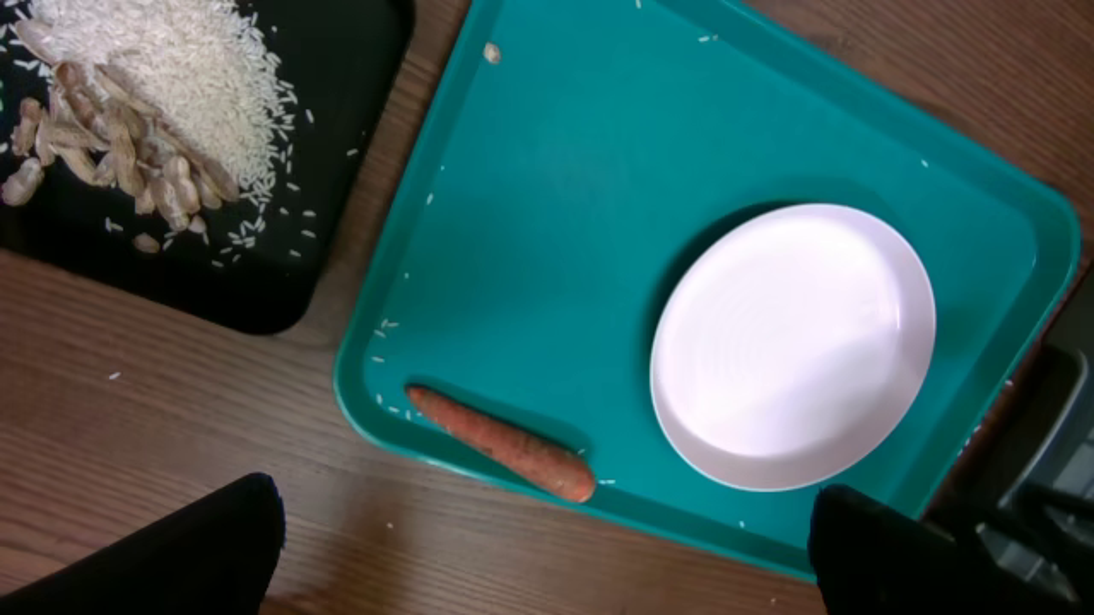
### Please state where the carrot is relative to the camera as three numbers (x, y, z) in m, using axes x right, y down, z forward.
[0.003, 0.095, 0.331]

